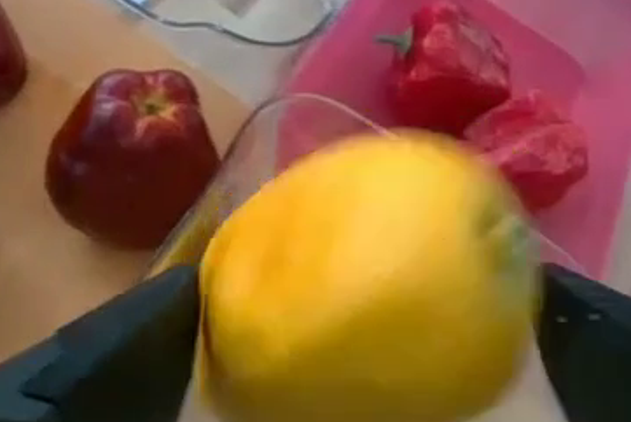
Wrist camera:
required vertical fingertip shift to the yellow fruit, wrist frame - Up: 0.013 m
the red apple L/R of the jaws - Left
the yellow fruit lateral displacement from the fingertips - Left: 0.004 m
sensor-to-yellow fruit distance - 0.086 m
